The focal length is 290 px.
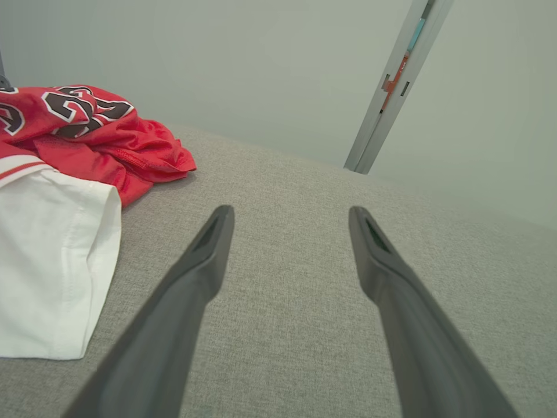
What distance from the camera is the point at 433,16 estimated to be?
1.916ft

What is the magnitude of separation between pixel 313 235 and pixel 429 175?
2.106 ft

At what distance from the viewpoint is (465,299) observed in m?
0.28

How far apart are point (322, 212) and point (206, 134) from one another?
24.1 centimetres

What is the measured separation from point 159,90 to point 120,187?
57.1 cm

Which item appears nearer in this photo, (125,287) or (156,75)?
(125,287)

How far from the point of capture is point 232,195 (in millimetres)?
322

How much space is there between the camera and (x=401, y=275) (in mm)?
75

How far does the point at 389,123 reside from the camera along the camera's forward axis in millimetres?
724

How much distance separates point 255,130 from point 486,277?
611 mm

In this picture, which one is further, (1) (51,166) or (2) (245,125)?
(2) (245,125)

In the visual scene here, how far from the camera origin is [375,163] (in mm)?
792

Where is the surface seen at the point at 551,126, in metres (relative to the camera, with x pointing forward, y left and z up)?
(0.689, -0.704, 0.213)

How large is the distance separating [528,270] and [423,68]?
50.1 centimetres

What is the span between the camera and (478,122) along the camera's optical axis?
70.1 cm

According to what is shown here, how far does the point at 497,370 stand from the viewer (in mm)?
230

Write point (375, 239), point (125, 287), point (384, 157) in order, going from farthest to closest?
point (384, 157), point (125, 287), point (375, 239)

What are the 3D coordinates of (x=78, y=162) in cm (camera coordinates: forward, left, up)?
(22.5, 16.0, 3.7)

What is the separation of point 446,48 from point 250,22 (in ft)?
1.47

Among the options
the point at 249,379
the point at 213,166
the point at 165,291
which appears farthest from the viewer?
the point at 213,166

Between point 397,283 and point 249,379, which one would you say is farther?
point 249,379

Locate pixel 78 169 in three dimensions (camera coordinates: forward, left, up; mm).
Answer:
(223, 159, 32)

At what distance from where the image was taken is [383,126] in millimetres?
731
